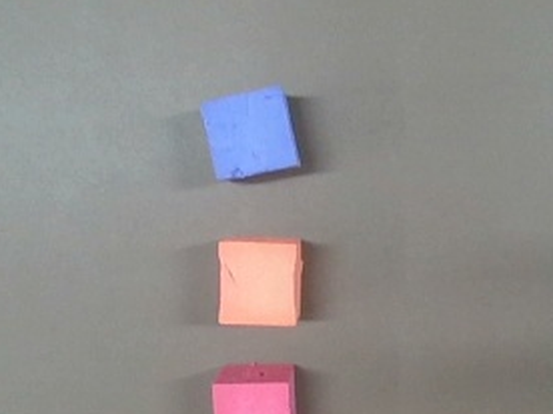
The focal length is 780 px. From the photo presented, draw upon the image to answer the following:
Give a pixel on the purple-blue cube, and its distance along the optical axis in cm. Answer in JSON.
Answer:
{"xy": [249, 135], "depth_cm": 58.6}

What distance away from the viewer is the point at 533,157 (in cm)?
62.7

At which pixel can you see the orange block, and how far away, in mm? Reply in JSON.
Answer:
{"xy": [257, 281], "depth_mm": 595}

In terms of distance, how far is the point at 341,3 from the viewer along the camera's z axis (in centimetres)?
63.5

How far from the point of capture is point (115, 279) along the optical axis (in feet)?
2.152

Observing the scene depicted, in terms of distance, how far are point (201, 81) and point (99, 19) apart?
0.094 m

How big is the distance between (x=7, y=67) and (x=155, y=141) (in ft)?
0.431

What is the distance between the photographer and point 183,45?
0.646 m

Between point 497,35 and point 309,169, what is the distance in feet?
0.602

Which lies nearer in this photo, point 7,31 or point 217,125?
point 217,125

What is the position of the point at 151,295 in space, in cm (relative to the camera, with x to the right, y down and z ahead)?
(-10.4, 7.5, 65.4)

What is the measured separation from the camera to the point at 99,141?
65.3 cm

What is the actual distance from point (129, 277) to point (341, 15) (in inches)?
10.78

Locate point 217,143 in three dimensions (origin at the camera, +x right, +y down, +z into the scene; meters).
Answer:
(-0.042, -0.046, 0.587)

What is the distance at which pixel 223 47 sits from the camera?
0.643 meters

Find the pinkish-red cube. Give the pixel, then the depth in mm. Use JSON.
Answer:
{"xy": [253, 413], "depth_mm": 595}

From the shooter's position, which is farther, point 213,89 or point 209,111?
point 213,89

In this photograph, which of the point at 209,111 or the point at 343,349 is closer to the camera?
the point at 209,111

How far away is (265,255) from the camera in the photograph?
0.593 meters

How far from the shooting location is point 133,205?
65.3cm
